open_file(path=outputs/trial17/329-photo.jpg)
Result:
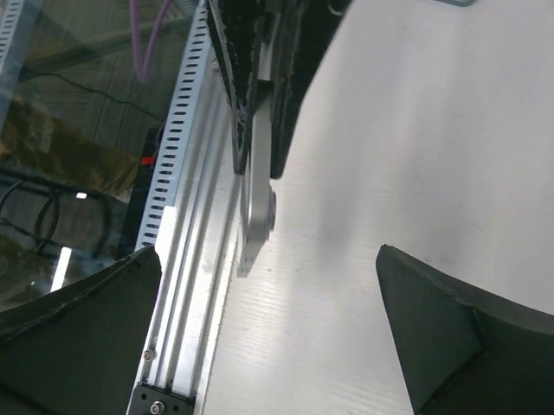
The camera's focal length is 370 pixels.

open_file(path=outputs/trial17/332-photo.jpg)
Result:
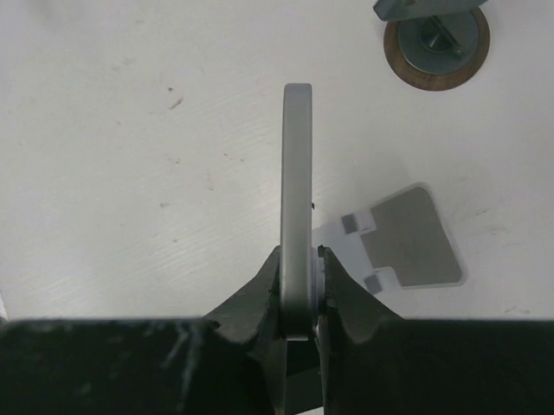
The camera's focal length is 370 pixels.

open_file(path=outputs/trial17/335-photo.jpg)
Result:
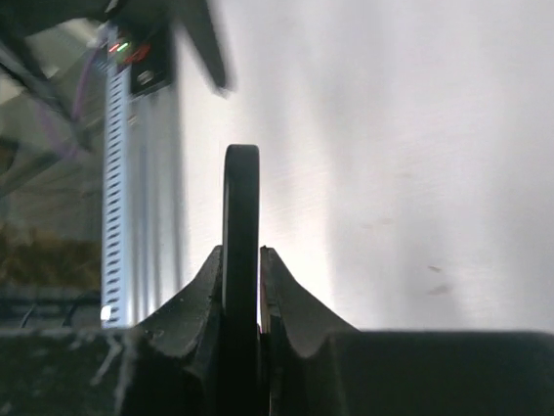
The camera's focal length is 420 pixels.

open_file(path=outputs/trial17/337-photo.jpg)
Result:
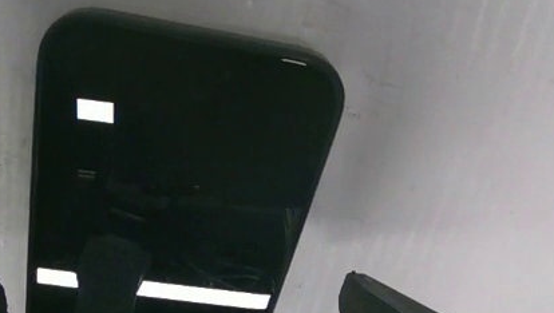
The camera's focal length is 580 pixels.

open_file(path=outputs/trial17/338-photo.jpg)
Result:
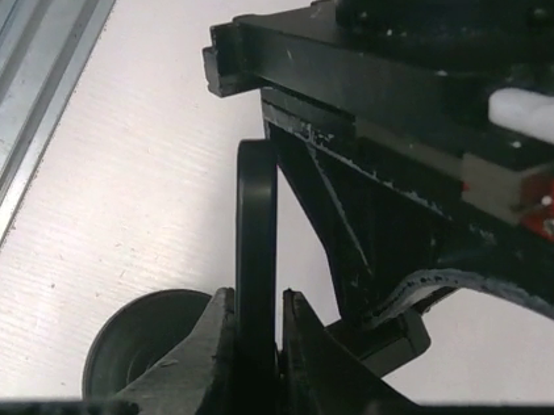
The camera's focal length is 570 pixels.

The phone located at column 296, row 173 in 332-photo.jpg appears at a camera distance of 101 millimeters.
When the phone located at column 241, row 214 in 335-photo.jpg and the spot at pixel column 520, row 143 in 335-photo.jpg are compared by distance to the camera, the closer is the phone located at column 241, row 214 in 335-photo.jpg.
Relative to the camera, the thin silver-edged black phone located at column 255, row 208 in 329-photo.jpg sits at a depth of 135 millimeters.
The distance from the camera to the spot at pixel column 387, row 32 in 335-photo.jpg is 390 millimeters.
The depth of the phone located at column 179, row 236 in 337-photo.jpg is 153 millimeters.
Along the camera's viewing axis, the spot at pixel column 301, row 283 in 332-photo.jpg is 95 millimeters out.
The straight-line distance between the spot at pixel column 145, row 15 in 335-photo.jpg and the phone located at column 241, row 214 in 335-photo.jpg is 497 millimeters.
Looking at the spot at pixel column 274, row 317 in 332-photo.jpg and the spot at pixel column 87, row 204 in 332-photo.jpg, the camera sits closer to the spot at pixel column 274, row 317 in 332-photo.jpg.
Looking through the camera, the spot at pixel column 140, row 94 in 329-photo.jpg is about 551 millimeters away.
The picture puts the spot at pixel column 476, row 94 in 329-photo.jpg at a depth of 359 millimeters.
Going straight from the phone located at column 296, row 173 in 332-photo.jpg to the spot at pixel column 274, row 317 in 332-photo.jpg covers 38 millimeters.
